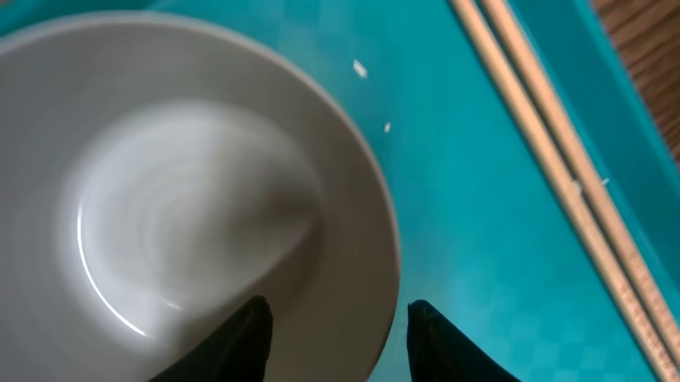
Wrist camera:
Figure out the distance from the fingertips to the teal tray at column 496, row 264. about 8.4 centimeters
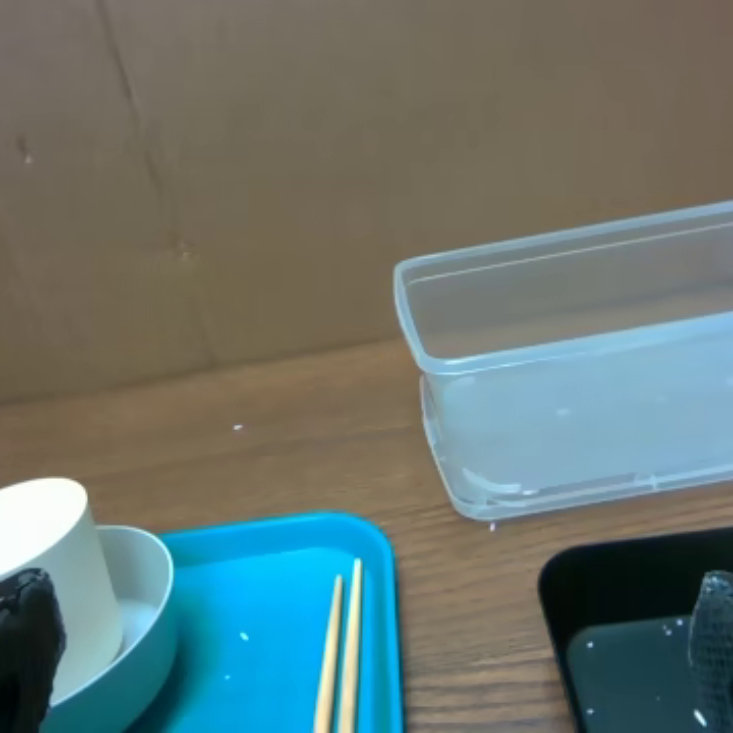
Figure out the distance from the fingertips to the cup. about 25.3 centimeters
